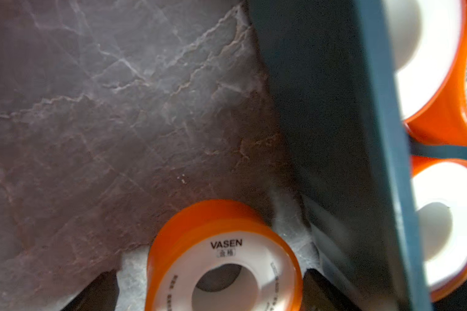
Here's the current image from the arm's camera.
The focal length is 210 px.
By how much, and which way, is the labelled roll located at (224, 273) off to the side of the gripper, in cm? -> 0.8 cm right
